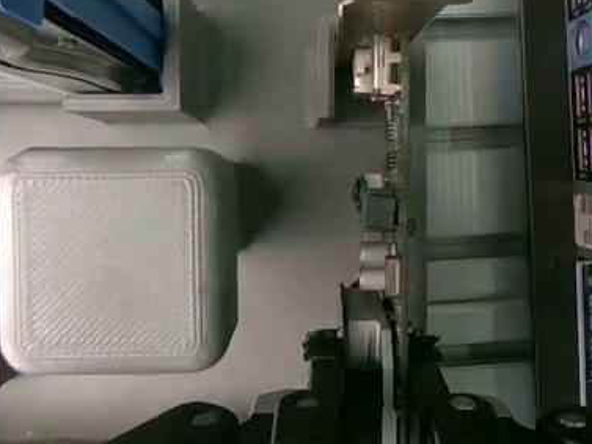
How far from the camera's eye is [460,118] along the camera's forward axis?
216 millimetres

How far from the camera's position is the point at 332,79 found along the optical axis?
0.573 ft

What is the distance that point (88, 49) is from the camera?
0.434 ft

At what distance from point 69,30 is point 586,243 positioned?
0.164m

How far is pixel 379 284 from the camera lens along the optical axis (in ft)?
0.491

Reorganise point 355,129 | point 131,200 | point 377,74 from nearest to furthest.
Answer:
point 131,200 < point 377,74 < point 355,129

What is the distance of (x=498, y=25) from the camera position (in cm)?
21.2

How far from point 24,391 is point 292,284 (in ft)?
0.326

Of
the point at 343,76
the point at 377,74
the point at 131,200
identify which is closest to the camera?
the point at 131,200

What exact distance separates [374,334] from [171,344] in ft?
0.242

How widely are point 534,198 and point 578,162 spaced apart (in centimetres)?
1.8

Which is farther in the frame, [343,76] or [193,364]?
[343,76]

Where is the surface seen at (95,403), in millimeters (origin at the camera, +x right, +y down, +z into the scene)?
(-69, 63, 222)

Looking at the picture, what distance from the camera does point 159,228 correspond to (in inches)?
3.00

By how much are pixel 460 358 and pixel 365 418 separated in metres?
0.096

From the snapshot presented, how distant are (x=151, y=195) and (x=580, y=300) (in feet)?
0.574

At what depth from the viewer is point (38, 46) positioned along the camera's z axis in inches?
4.65

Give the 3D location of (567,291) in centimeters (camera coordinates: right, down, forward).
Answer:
(9.2, 2.3, 20.6)

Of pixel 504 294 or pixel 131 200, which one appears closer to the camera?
pixel 131 200

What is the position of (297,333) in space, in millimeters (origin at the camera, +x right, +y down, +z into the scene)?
(1, 39, 220)

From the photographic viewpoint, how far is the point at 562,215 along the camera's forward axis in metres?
0.203

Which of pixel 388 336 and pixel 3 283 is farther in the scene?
pixel 388 336

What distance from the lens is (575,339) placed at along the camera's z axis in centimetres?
20.8
